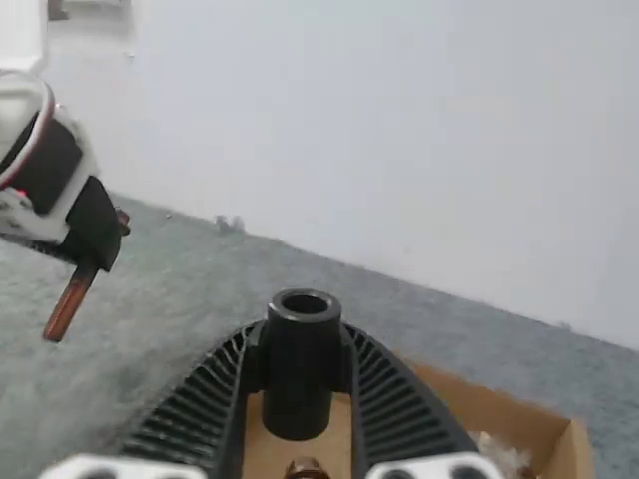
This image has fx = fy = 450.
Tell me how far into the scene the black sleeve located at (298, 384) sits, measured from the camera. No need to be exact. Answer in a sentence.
The black sleeve located at (298, 384) sits about 4 inches away.

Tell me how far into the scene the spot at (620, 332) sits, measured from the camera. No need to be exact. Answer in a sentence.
The spot at (620, 332) sits about 14 inches away.

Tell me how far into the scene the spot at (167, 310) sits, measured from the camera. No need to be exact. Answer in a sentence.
The spot at (167, 310) sits about 13 inches away.

